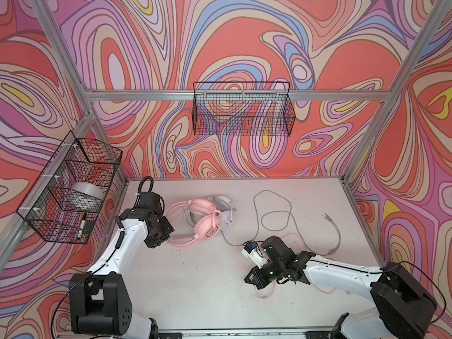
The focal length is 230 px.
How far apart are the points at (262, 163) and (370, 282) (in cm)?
83.9
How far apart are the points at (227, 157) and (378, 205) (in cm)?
72.8
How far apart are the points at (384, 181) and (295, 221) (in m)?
0.403
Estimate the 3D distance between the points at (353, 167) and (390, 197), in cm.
31.7
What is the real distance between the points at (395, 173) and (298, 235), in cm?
45.0
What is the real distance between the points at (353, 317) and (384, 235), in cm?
52.2
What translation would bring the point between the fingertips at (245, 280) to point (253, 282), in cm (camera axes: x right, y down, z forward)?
2.2, -0.5, -3.3
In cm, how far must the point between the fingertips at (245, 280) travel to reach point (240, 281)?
5.3
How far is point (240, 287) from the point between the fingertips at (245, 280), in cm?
5.4
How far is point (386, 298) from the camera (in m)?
0.434
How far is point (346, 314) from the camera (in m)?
0.681
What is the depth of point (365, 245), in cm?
99.7
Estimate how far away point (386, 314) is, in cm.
45.3
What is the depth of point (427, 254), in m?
0.772
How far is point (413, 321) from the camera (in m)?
0.430
